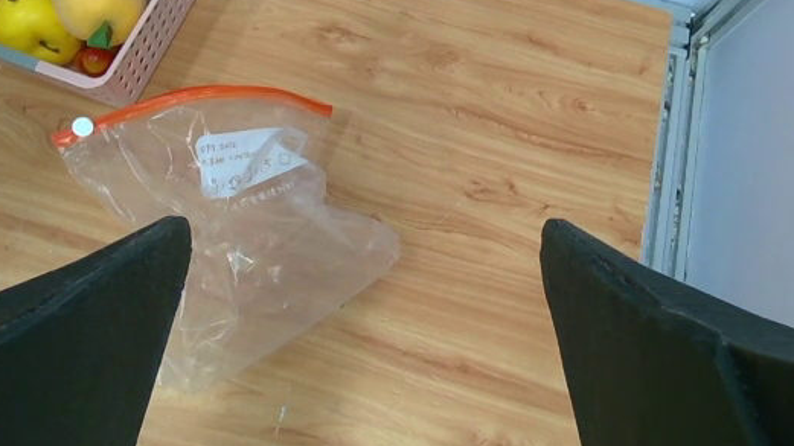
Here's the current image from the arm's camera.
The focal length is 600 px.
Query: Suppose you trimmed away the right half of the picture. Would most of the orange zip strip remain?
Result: yes
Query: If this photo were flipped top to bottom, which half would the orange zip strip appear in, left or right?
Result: left
